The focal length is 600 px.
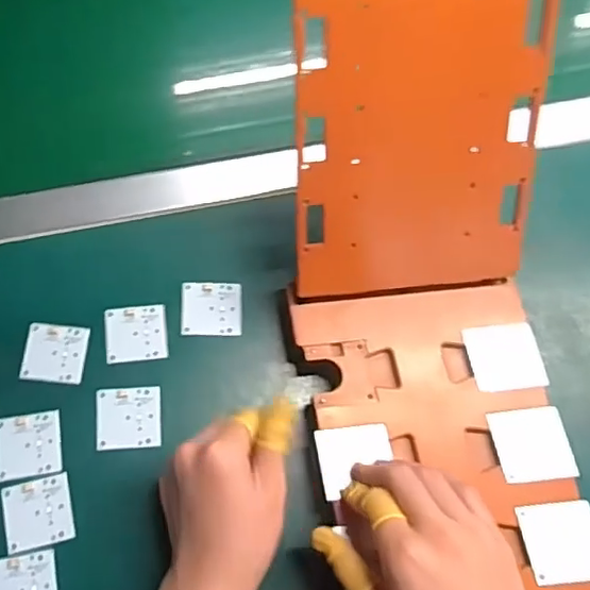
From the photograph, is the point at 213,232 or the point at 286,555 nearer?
the point at 286,555

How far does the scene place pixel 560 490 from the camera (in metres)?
0.438

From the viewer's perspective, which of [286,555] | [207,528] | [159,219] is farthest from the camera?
[159,219]

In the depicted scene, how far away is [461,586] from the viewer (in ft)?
1.097

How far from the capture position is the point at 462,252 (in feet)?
1.494

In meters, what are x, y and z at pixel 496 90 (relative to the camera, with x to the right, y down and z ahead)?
(0.123, -0.131, 0.404)

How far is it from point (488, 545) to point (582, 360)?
202 mm

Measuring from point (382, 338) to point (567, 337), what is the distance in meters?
0.153

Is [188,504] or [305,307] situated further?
[305,307]

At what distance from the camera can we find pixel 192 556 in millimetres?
354

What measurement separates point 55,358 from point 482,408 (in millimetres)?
314

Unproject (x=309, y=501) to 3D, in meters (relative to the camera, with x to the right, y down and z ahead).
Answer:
(0.006, 0.148, 0.452)

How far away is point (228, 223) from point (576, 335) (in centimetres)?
29.6

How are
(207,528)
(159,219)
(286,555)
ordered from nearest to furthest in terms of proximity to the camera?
(207,528) < (286,555) < (159,219)

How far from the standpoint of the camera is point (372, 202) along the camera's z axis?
42.7cm

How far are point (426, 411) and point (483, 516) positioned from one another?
0.085 metres

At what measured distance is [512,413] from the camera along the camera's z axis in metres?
0.448

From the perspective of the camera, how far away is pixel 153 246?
56.2cm

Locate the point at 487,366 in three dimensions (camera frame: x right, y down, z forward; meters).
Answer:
(0.129, 0.048, 0.459)

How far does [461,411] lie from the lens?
448mm

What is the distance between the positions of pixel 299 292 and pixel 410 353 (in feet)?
0.297

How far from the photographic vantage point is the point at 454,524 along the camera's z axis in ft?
1.166
